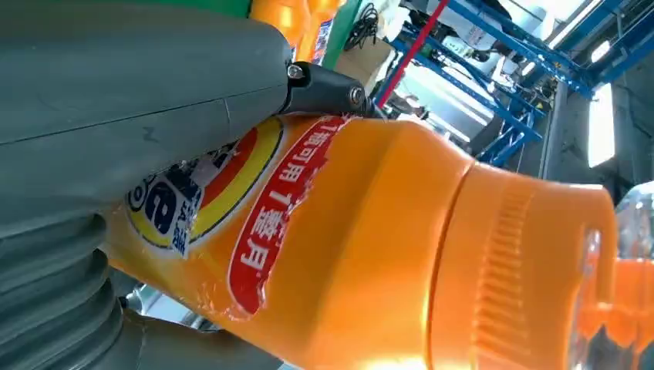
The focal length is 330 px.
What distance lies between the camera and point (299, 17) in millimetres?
401

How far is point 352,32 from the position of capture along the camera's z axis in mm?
859
